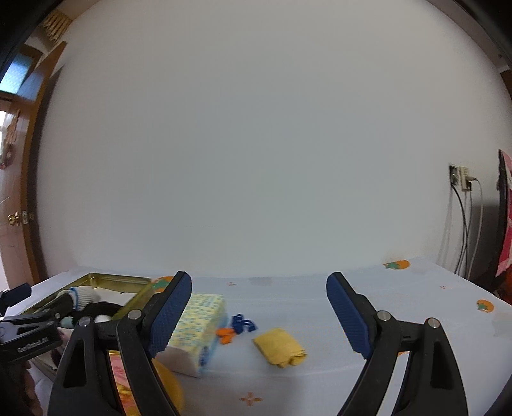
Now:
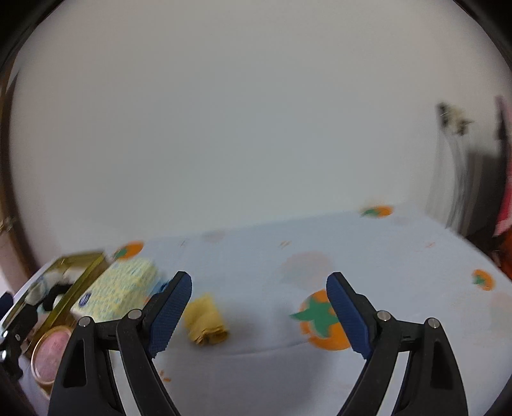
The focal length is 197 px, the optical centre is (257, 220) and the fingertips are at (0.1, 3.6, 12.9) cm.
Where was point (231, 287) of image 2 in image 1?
[294, 322]
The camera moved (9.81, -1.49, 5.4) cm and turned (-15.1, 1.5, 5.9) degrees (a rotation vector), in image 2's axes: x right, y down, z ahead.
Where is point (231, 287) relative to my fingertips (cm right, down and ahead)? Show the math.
In image 1: (294, 322)
Lens distortion: too large to triangulate
Depth by eye ≈ 26.7 cm
Right of the camera ≈ -3.7 cm
Down from the camera ≈ 9.5 cm
From the fingertips = (right, down, depth) − fingertips = (-3.7, 9.5, 26.7) − (0.1, 3.6, 12.9) = (-3.8, 5.9, 13.8) cm
Between the fingers? no
